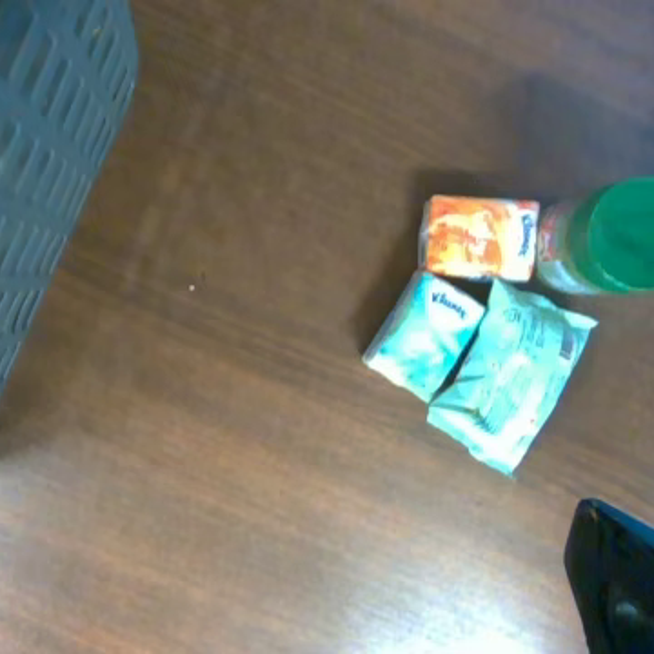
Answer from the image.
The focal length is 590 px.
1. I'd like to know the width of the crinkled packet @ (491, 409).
Looks like 2.5 inches.
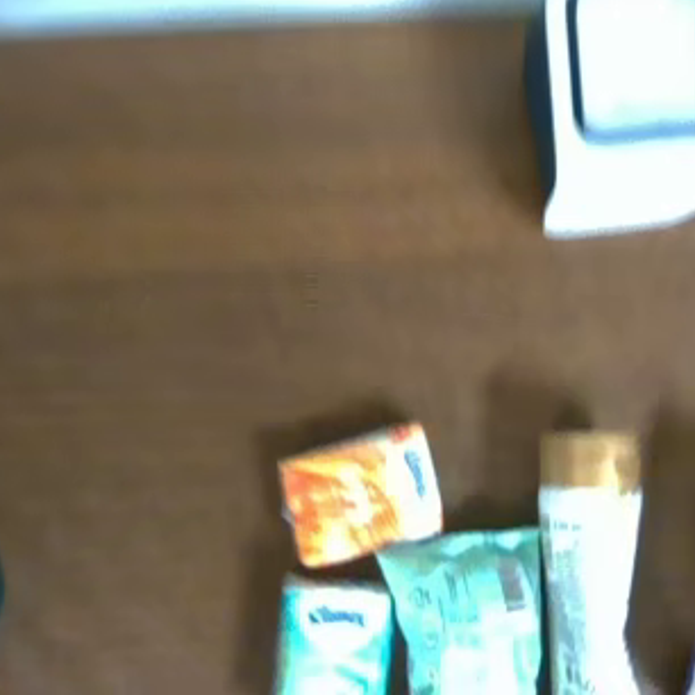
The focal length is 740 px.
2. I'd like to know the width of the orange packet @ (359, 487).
Looks like 2.1 inches.
